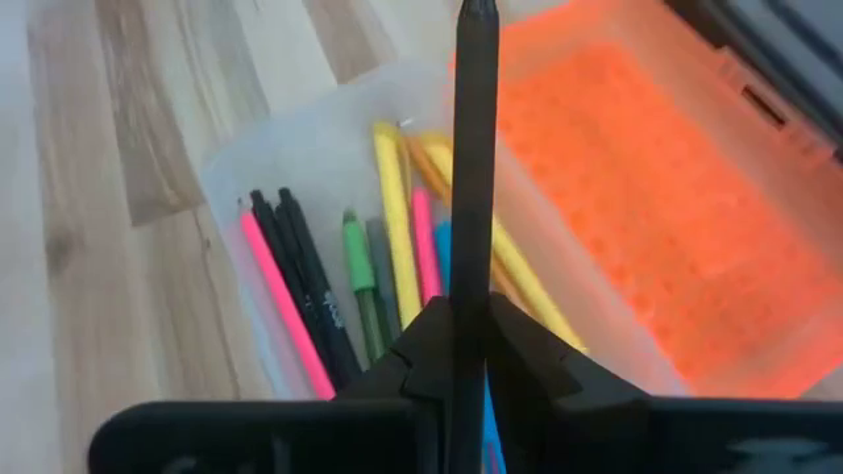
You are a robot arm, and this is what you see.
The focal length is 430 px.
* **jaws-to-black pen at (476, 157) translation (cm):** 0.1 to the right / 3.9 up / 0.0 forward
